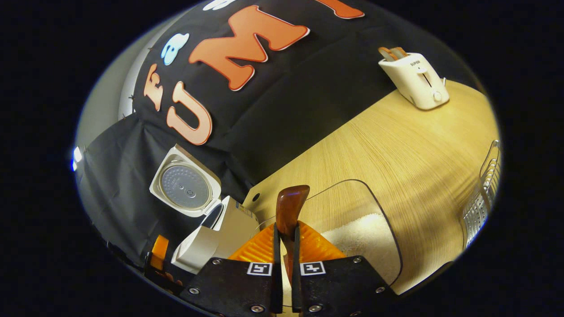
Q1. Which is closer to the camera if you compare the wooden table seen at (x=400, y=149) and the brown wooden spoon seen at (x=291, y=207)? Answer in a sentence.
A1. The brown wooden spoon is nearer the lens.

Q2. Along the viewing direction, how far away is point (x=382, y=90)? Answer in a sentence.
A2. Point (x=382, y=90) sits about 37.6 cm away.

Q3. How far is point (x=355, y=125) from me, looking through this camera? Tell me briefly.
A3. Approximately 46.5 cm.

